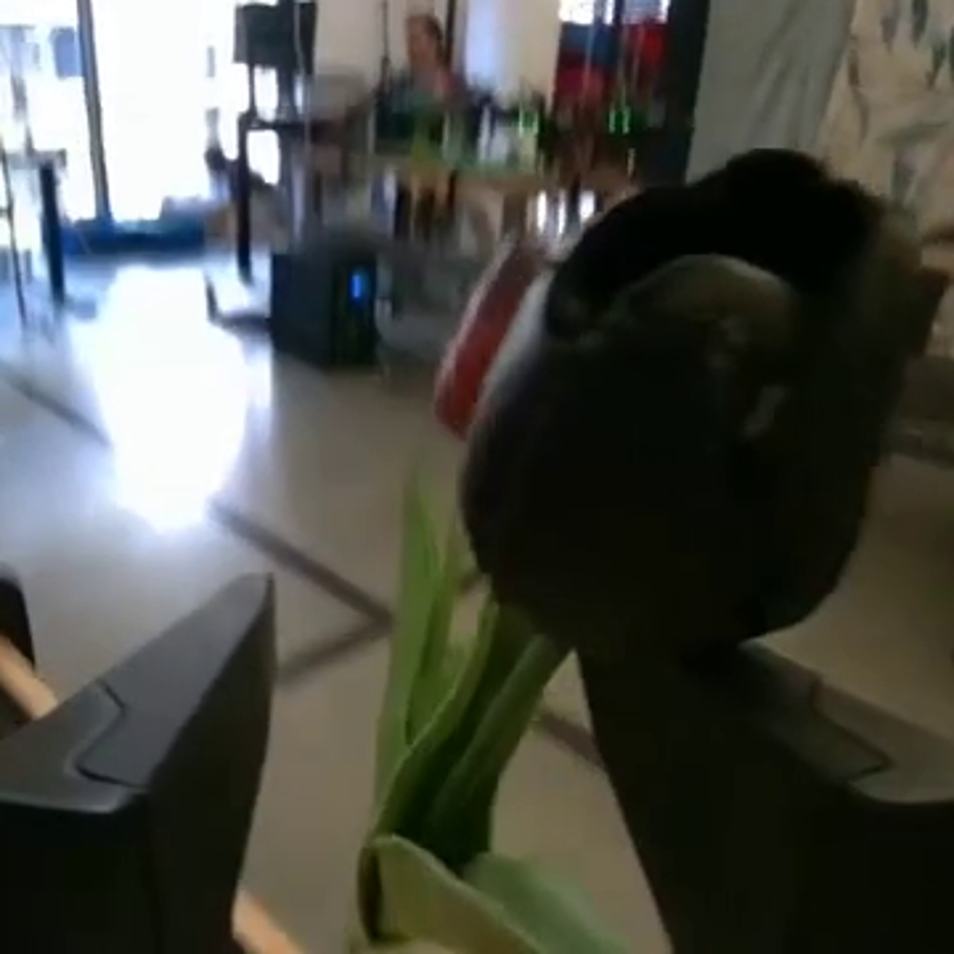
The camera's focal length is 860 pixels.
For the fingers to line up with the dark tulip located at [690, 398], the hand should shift 2 centimeters right.
